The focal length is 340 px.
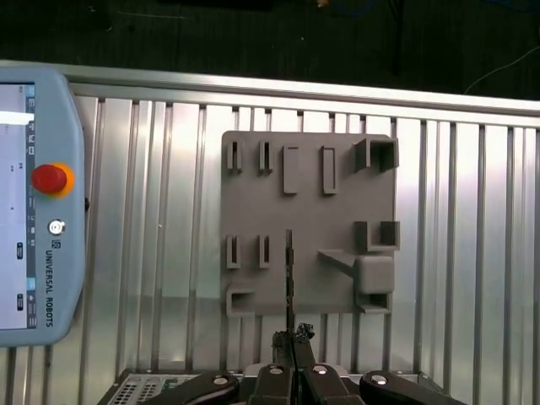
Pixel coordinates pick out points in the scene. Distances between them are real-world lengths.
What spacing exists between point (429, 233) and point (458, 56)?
3.866ft

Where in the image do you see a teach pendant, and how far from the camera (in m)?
(38, 212), 0.347 m

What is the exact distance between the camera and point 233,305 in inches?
14.58

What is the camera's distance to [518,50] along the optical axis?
1303 millimetres

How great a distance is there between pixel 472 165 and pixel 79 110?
0.49m

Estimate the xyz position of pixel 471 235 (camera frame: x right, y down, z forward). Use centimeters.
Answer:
(25.7, 3.7, 42.0)

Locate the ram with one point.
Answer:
(290, 270)

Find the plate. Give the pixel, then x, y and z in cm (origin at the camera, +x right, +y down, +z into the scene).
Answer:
(308, 212), at (4.7, 0.6, 40.0)

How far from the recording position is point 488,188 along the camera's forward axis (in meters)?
0.42

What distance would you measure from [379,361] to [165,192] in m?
0.33

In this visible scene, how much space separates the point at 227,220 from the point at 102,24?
3.768 ft

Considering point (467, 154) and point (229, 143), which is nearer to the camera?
point (229, 143)

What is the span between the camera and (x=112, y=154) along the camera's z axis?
0.39 m

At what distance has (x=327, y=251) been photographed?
399 millimetres

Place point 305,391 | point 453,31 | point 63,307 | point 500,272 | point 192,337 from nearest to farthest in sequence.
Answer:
point 305,391 → point 63,307 → point 192,337 → point 500,272 → point 453,31

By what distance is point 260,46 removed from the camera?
47.27 inches

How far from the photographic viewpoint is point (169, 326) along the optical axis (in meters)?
0.39

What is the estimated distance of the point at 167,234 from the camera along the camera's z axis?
0.39m

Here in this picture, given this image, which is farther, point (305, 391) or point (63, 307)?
point (63, 307)

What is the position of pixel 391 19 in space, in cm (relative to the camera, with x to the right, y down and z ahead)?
(46.5, -70.8, 125.1)
